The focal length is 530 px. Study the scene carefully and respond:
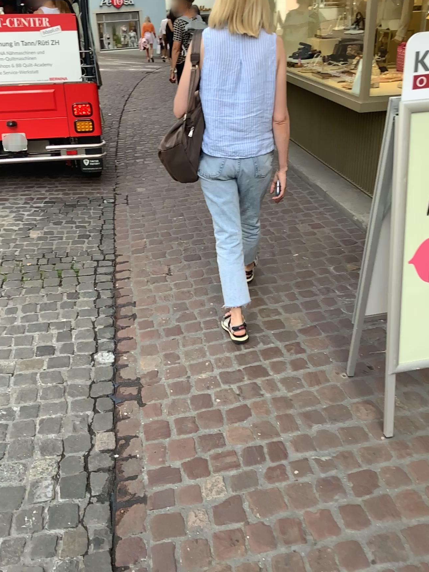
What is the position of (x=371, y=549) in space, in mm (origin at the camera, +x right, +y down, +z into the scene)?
(465, 778, 1594)

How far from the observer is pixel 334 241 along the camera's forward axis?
3.49 meters

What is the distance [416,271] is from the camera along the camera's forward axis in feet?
5.64

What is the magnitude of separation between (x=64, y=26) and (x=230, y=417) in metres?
3.43

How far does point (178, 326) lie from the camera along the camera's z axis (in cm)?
271

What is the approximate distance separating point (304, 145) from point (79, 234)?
6.90 feet

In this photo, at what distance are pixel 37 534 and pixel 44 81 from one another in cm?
357

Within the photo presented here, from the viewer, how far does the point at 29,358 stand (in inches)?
97.6

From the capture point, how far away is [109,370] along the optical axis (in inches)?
95.1

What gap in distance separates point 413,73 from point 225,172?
0.92 m

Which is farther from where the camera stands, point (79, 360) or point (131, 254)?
point (131, 254)

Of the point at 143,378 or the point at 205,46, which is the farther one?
the point at 143,378

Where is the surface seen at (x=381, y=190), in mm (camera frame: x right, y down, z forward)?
(561, -323, 1772)

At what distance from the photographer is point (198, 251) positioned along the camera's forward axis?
3.50 metres

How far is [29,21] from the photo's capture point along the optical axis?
3971mm

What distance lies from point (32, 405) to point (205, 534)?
942mm

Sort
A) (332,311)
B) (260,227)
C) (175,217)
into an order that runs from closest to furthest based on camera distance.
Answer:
(332,311)
(260,227)
(175,217)

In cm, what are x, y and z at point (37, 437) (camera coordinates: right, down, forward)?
(-68, 58, 203)

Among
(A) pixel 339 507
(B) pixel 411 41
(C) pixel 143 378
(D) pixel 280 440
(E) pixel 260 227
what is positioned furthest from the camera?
(E) pixel 260 227

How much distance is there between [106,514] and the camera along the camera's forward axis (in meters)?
1.75

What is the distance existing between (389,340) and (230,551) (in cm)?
88

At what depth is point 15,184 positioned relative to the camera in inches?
187

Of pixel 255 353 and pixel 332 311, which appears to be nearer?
pixel 255 353
